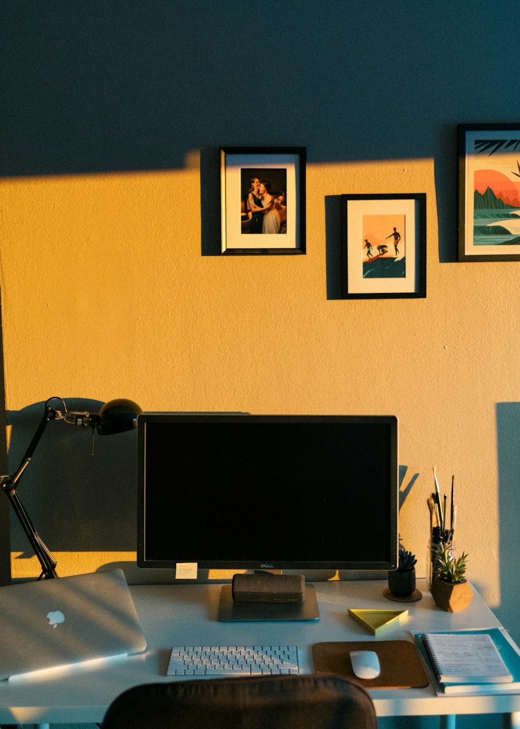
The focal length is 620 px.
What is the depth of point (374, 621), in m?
1.572
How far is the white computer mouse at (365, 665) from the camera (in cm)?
133.3
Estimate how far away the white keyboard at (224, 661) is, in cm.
137.8
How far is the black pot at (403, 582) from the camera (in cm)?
170.1
